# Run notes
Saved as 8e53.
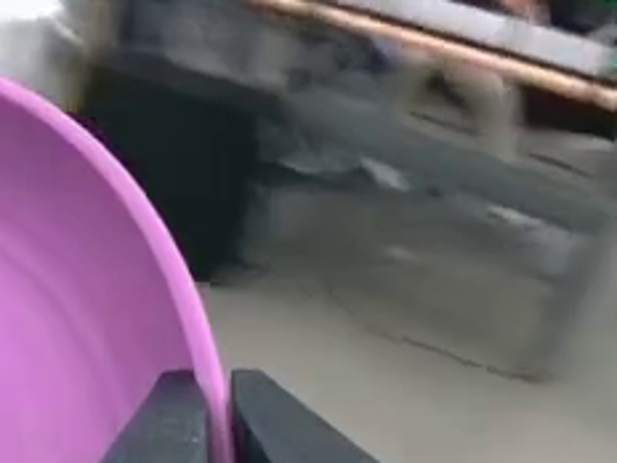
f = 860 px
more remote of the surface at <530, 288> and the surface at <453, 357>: surface at <530, 288>
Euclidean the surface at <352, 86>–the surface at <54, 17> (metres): 1.1
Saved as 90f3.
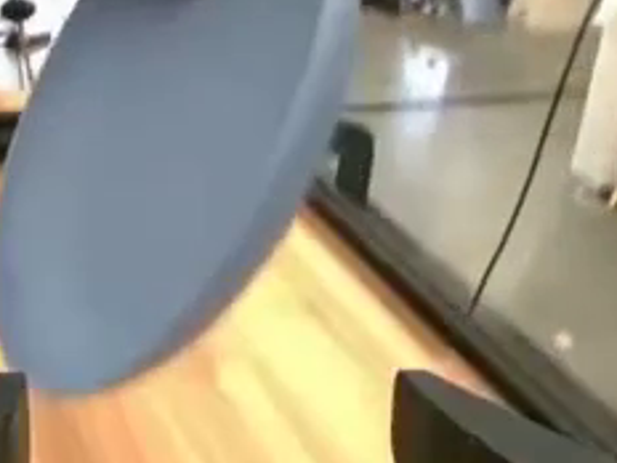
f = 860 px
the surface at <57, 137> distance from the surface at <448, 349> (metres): 0.3
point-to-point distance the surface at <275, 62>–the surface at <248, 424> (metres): 0.3
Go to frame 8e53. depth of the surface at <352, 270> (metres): 3.1
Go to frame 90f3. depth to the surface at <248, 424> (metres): 0.5
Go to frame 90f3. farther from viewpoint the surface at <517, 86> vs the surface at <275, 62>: surface at <517, 86>
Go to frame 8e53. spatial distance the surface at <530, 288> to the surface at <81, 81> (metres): 1.8
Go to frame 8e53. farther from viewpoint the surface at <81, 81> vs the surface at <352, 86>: surface at <352, 86>
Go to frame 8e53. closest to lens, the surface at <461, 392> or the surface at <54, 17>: surface at <461, 392>
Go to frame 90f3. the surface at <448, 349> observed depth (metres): 0.6
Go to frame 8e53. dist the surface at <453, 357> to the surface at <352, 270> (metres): 0.5
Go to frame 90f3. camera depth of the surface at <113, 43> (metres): 0.3
